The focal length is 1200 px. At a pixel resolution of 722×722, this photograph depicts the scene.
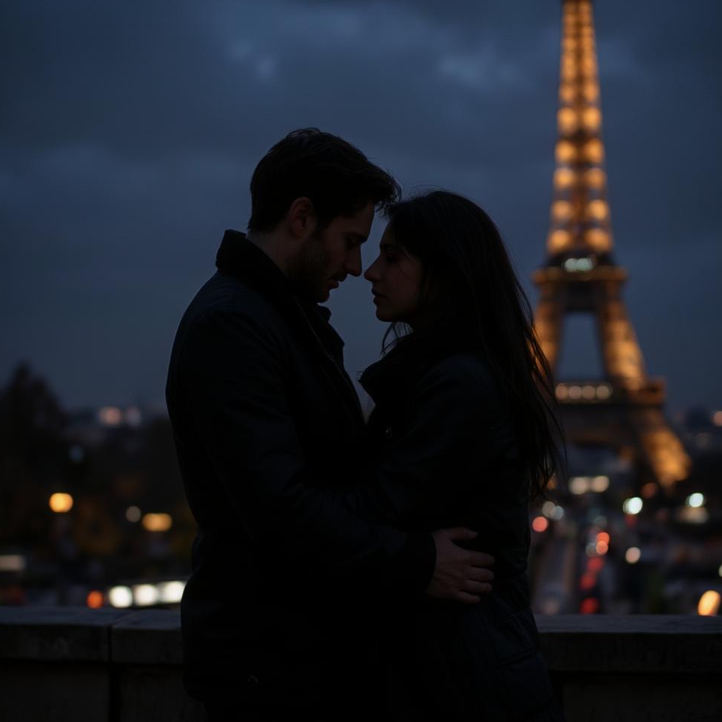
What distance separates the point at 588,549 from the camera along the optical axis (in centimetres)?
5309

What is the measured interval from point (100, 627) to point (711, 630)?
89.8 inches

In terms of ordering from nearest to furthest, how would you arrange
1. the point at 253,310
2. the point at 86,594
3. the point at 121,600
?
the point at 253,310
the point at 121,600
the point at 86,594

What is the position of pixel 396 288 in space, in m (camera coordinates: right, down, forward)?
(0.10, -0.20, 3.36)

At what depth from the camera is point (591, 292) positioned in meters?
59.8

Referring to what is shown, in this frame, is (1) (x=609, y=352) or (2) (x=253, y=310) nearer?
(2) (x=253, y=310)

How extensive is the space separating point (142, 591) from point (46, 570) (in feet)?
45.2

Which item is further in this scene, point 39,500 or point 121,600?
point 39,500

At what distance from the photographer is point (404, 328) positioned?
3.69 metres

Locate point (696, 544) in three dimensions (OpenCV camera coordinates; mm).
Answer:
(14474, 7933, 51968)

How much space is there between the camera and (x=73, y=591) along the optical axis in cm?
2549

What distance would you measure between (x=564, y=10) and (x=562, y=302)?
46.2 feet

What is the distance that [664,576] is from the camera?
34.0m

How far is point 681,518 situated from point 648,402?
14480mm

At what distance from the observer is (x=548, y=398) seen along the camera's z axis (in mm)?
3667

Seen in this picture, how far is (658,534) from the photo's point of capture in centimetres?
5813

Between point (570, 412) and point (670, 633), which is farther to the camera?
point (570, 412)

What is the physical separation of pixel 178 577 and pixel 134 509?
1226 inches

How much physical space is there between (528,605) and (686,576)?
32.4 metres

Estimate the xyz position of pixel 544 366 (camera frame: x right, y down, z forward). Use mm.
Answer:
(525, 15, 3437)

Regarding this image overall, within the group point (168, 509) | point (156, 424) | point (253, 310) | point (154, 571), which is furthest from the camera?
point (156, 424)

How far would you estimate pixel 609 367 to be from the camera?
60805mm

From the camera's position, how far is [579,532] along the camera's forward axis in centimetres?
6699
